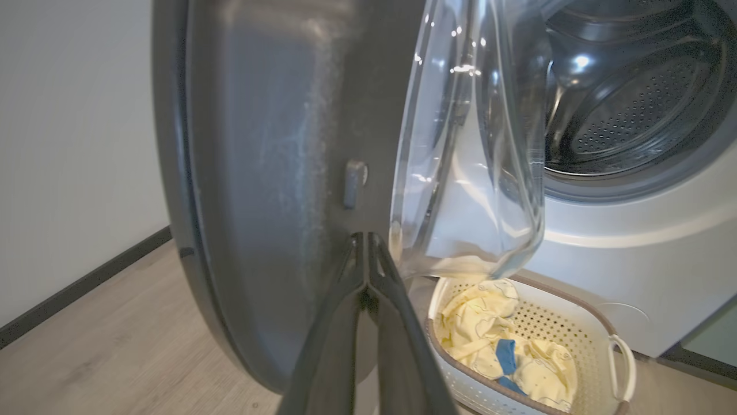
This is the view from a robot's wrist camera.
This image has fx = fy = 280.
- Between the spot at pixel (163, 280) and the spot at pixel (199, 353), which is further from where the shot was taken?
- The spot at pixel (163, 280).
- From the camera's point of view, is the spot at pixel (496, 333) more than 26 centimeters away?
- Yes.
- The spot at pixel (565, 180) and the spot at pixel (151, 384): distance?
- 85.3 centimeters.
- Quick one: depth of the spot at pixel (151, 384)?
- 52.2 centimeters.
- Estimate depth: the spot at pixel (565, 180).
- 47.2 centimeters.
